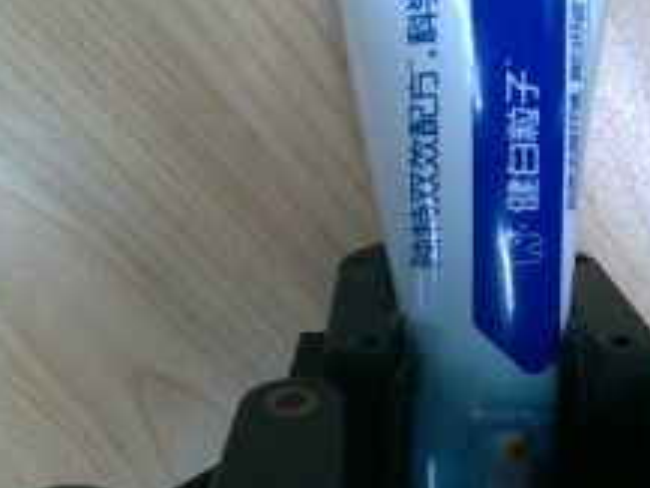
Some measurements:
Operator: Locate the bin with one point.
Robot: I can't find the bin in this picture.
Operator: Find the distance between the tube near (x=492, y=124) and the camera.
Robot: 7.0 cm
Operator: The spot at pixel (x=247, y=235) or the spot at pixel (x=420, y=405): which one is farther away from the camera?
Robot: the spot at pixel (x=247, y=235)
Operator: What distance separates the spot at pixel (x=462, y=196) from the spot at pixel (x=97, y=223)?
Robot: 7.8 cm
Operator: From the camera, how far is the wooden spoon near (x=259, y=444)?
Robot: I don't see any wooden spoon in this image.
